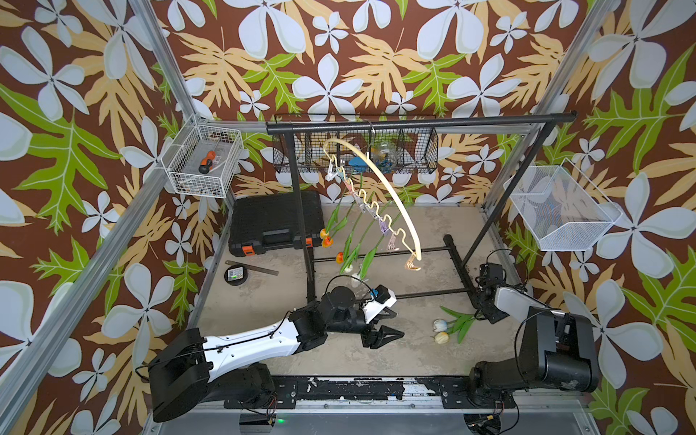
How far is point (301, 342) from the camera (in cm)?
55.0
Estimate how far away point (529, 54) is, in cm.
79.2
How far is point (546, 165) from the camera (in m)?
0.895
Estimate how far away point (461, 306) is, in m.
0.930
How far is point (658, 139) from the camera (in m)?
0.571
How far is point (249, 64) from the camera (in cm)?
80.7
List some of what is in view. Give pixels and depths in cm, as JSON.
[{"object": "black plastic tool case", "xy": [262, 221], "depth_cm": 106.8}, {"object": "red black screwdriver", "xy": [205, 166], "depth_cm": 81.0}, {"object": "metal ruler", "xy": [258, 269], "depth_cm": 101.8}, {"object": "round black digital scale", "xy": [235, 275], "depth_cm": 97.7}, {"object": "white wire basket", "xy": [202, 161], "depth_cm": 81.8}, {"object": "black base rail", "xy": [322, 392], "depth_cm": 76.8}]
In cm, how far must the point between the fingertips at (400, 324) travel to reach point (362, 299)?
14.6
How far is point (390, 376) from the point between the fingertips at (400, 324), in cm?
22.0
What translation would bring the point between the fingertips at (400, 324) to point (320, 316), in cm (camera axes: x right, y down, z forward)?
-19.4, -5.1, -9.4
